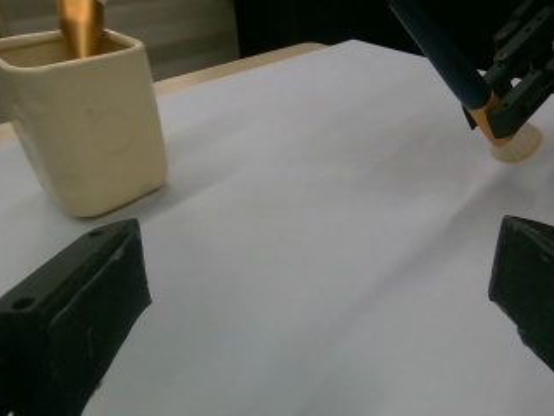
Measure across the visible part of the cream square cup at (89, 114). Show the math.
Physical size ~ 13.0 cm
Endpoints: (54, 32), (127, 202)
Size in pixels = sqrt((127 - 54)**2 + (202 - 32)**2) = 185 px
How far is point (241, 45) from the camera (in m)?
1.437
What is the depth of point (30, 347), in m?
0.058
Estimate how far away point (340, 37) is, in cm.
133.1
